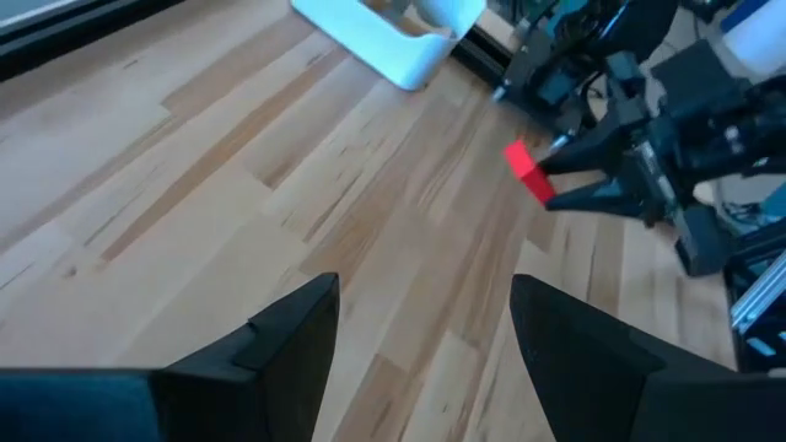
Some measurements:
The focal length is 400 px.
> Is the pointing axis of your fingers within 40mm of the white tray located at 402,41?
no
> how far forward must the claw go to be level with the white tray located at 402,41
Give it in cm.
34.9cm
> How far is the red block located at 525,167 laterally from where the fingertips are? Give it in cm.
right: 9.3cm
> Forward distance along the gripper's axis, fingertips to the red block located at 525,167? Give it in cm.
22.0cm
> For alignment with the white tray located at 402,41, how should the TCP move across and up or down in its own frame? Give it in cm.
left: 0.5cm, up: 9.4cm
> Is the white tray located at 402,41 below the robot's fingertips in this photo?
no
